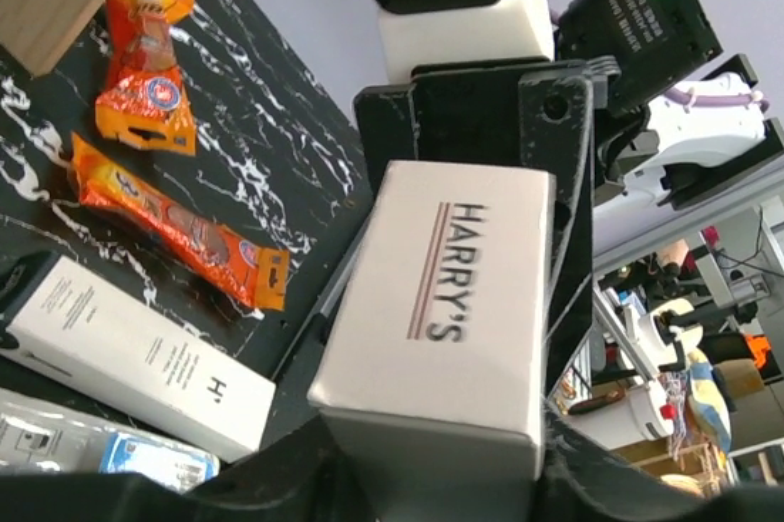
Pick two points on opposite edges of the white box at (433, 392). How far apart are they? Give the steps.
Actual span ≈ 3.3 cm
Edges: (311, 388), (541, 397)
Apparent span = √((541 - 311)² + (397 - 388)²) = 230 px
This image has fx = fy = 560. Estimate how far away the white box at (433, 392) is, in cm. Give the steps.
Distance = focal length × actual span / apparent span = 560 × 3.3 / 230 = 8.0 cm
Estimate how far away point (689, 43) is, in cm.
22.9
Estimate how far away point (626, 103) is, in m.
0.251
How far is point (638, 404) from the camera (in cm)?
81.4
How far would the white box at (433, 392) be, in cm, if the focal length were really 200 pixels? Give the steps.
Distance = focal length × actual span / apparent span = 200 × 3.3 / 230 = 2.9 cm
